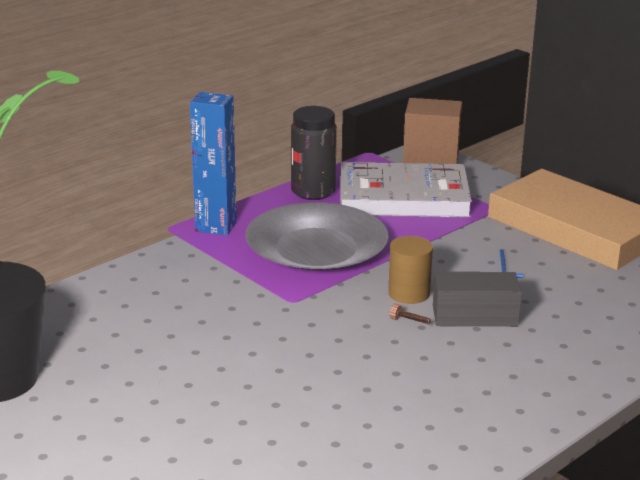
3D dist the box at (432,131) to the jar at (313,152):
0.7ft
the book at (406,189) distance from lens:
5.6ft
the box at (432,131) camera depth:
5.9ft
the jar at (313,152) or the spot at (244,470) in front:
the spot at (244,470)
